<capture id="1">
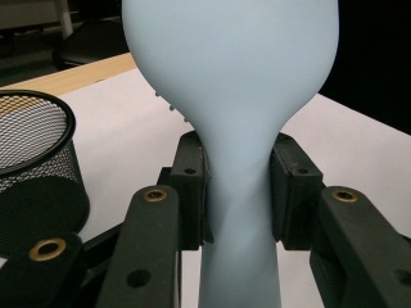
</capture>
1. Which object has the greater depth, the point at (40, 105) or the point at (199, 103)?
The point at (40, 105).
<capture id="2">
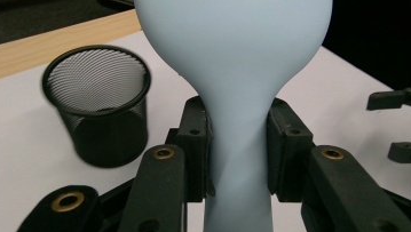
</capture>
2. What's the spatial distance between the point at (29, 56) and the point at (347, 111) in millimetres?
506 millimetres.
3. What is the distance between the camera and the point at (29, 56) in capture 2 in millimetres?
389 millimetres.
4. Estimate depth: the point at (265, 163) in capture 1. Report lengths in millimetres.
93 millimetres.
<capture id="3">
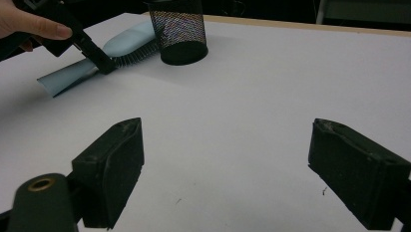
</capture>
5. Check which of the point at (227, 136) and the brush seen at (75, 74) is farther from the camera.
The brush seen at (75, 74).
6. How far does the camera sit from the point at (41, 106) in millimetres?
309 millimetres.
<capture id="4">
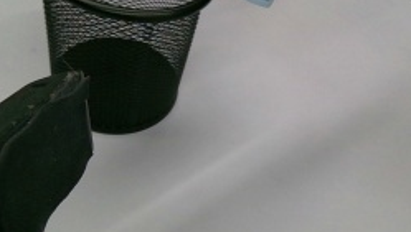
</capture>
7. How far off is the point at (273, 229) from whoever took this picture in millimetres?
217 millimetres.
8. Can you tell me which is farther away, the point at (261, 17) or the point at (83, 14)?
The point at (261, 17).
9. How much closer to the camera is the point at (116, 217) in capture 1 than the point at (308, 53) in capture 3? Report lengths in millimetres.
71 millimetres.
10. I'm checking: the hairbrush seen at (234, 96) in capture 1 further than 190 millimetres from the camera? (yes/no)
No.
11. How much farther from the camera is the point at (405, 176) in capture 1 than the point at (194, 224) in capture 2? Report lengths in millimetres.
95 millimetres.
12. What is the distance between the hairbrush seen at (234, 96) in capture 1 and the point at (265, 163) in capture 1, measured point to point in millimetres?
26 millimetres.
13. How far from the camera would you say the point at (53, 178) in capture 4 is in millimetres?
74 millimetres.
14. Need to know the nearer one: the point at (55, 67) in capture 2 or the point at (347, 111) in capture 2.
The point at (55, 67) in capture 2.
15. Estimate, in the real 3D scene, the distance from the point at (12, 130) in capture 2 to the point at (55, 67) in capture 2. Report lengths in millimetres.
116 millimetres.
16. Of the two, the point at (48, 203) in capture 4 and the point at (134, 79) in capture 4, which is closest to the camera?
The point at (48, 203) in capture 4.
